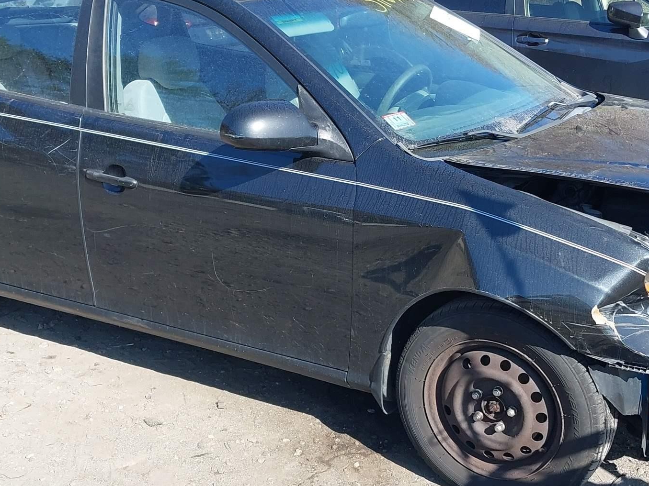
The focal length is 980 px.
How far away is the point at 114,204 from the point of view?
13.4 ft

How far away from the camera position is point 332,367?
12.4 feet

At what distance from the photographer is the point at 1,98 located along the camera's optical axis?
14.6ft

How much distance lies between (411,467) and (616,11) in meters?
4.62

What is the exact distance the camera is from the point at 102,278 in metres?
4.28

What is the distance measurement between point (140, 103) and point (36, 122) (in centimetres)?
53

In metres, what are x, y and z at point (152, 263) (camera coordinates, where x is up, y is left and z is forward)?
(-0.09, 0.72, 4.09)

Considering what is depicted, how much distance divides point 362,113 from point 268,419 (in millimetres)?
1447

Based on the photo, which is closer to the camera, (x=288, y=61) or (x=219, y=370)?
(x=288, y=61)

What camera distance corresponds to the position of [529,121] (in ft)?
13.2

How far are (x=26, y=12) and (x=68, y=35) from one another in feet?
1.15

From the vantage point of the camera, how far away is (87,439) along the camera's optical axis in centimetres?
413

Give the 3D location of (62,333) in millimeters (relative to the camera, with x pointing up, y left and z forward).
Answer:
(-477, 1389, 5197)

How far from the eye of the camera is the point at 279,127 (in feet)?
11.4

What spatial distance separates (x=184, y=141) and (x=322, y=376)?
108 cm

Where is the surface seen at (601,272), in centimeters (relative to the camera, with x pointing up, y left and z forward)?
(-10, -90, 315)

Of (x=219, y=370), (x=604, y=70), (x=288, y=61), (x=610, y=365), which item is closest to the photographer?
(x=610, y=365)

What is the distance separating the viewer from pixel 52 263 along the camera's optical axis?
4431 mm

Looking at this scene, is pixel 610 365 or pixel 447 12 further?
pixel 447 12

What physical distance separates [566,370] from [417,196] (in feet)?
2.58

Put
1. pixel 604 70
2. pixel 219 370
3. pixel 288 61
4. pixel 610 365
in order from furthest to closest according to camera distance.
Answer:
pixel 604 70 → pixel 219 370 → pixel 288 61 → pixel 610 365

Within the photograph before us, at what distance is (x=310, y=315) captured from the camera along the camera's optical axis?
12.3 ft
